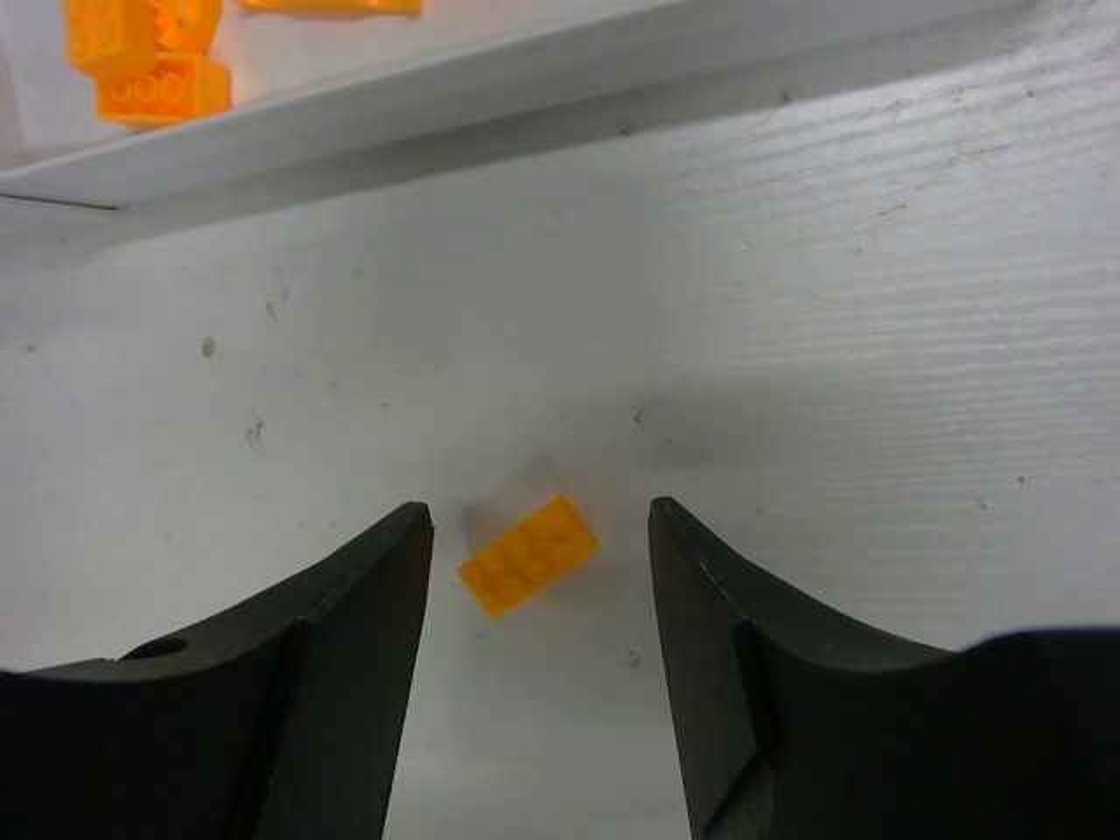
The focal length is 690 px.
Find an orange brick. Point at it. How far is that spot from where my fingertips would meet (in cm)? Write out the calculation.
Where the fingertips would meet: pixel (539, 514), depth ≈ 14.9 cm
Orange brick: pixel (550, 543), depth ≈ 16.5 cm
Ahead = object depth - fingertip depth = 16.5 - 14.9 = 1.6 cm
Right of the fingertips ≈ 0.2 cm
Down from the fingertips ≈ 0.9 cm
Distance = sqrt(ahead^2 + right^2 + down^2) = sqrt(1.6^2 + 0.2^2 + 0.9^2) = 1.8 cm
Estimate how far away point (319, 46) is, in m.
0.164
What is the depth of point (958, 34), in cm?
12.9
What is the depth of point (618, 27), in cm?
11.3
